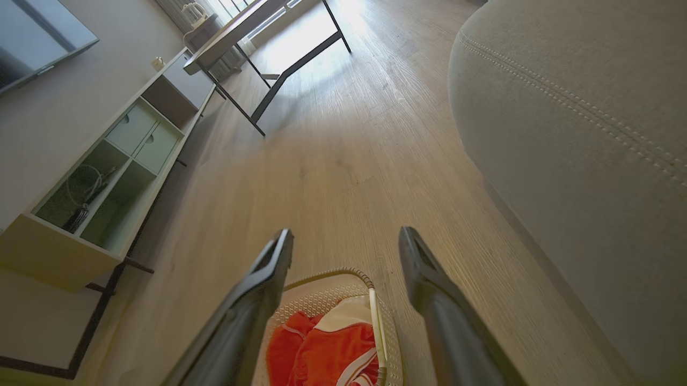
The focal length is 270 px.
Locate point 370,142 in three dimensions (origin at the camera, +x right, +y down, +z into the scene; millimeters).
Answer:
(105, -180, 933)

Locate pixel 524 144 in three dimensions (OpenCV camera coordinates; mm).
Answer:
(215, -58, 306)

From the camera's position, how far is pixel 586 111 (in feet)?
0.726

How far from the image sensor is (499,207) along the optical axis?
55.5 centimetres

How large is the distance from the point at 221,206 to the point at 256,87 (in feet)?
4.560

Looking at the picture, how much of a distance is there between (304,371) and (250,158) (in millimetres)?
1133

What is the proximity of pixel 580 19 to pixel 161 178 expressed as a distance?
1.716 metres

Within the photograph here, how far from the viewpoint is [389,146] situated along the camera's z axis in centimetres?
86.6

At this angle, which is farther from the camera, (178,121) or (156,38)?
(156,38)

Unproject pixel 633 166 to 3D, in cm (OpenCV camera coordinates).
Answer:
(21.8, -2.1, 18.7)

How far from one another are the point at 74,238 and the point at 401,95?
1323 mm

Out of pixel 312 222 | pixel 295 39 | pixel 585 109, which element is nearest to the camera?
pixel 585 109

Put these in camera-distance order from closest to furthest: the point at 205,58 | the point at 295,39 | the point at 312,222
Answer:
1. the point at 312,222
2. the point at 205,58
3. the point at 295,39

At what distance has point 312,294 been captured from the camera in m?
0.517

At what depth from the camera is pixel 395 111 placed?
965 mm

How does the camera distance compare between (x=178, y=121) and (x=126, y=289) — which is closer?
(x=126, y=289)

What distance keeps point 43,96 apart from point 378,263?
6.870 feet

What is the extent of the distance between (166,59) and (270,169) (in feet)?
7.735

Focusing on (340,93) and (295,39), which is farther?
(295,39)

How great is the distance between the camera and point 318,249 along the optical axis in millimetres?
766

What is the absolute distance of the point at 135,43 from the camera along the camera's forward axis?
2.328 m

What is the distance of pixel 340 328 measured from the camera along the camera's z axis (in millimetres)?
489

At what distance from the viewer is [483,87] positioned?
1.130 ft
